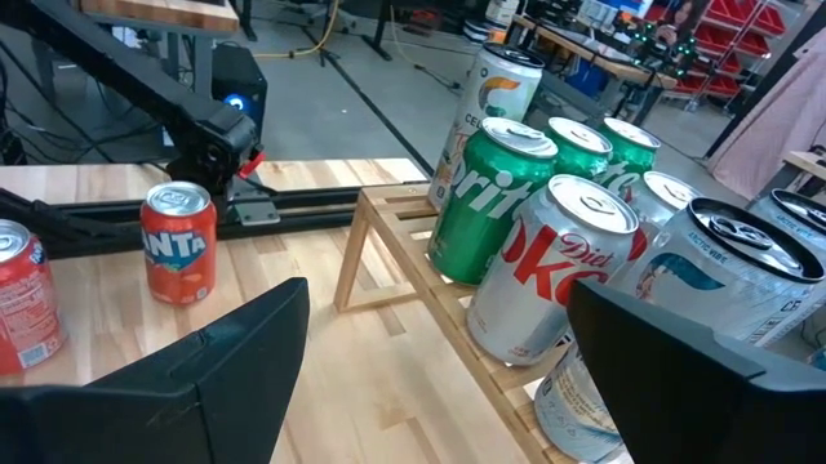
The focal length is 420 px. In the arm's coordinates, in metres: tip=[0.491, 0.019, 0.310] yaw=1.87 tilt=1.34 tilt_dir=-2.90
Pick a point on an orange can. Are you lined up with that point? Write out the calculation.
Orange can: at (180, 258)
Going straight down, the gripper lands: below the picture
Gap right in the picture ≈ -0.185 m
Gap up in the picture ≈ 0.232 m
Picture right, in the arm's axes = (cos(yaw), sin(yaw)) = (cos(1.87), sin(1.87)) = (-0.295, 0.956)
Picture up, in the arm's axes = (-sin(yaw), cos(yaw)) = (-0.956, -0.295)
Move = gap right × picture right + gap up × picture up = -0.185 × (-0.295, 0.956) + 0.232 × (-0.956, -0.295) = (-0.167, -0.245) m
Goal = tip + move = (0.491, 0.019) + (-0.167, -0.245) = (0.324, -0.226) m
Distance to move = √((-0.167)² + (-0.245)²) = 0.297 m
Lined up (within 0.02 m)? 0.297 ≥ 0.02, so no
